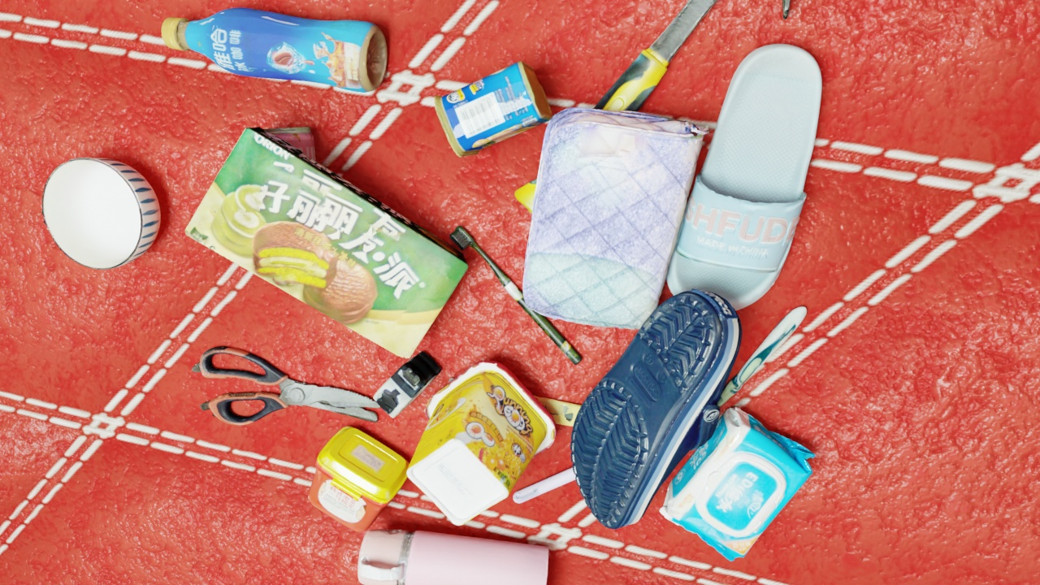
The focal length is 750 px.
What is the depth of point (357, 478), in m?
0.767
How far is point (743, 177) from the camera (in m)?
0.621
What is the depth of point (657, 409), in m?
0.655
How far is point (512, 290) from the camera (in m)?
0.748
